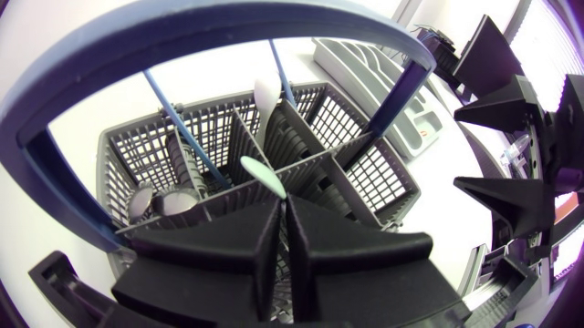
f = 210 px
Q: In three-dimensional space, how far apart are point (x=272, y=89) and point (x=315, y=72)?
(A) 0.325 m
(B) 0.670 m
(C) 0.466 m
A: A
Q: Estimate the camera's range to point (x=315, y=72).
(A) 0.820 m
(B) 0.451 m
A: B
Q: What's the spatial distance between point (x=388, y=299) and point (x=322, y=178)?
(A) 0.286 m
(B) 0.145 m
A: B
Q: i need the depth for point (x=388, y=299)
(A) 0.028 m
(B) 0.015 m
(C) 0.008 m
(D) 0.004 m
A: A
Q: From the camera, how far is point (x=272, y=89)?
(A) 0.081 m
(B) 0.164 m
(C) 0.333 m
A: B
